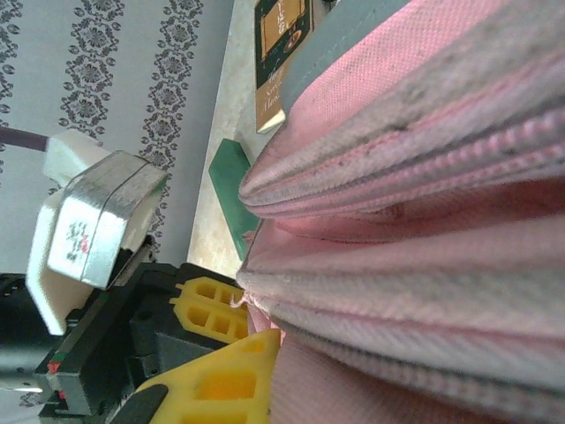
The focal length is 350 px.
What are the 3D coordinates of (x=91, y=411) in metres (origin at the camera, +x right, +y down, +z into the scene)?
(-0.073, 0.075, 0.131)

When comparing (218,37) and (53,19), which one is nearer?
(53,19)

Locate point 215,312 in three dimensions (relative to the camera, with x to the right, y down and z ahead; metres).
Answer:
(-0.032, 0.046, 0.165)

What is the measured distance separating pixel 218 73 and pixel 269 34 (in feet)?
0.845

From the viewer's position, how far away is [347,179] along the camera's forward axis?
66 mm

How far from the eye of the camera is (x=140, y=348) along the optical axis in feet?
0.504

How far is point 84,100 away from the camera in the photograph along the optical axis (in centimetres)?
58.5

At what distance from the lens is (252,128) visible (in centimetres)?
51.6

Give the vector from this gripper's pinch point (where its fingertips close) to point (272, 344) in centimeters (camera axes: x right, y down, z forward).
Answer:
(-0.3, -0.5, -1.3)

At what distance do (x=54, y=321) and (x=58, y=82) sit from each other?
561mm

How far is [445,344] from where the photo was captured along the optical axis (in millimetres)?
45

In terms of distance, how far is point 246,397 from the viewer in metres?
0.071

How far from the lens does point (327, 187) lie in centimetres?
7.0

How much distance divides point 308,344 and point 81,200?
91 millimetres

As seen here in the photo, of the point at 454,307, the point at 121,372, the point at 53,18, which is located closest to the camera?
the point at 454,307

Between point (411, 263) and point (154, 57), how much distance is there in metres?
0.700

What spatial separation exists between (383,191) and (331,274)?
1.8cm

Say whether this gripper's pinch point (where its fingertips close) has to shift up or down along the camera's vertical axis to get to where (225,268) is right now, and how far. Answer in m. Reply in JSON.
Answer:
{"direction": "down", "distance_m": 0.047}

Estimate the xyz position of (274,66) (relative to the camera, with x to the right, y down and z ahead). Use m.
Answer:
(-0.010, -0.195, 0.452)

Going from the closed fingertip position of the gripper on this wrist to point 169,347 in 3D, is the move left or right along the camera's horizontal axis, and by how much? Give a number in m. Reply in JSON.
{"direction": "left", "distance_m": 0.049}

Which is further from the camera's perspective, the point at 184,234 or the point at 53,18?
the point at 184,234

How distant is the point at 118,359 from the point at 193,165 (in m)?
0.597

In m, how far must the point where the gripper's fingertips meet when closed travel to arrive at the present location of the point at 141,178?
0.084

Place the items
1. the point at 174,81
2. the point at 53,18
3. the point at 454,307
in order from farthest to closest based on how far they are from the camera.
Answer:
the point at 174,81 > the point at 53,18 > the point at 454,307

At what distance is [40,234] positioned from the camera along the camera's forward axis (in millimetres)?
122

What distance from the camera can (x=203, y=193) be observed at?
0.640 metres
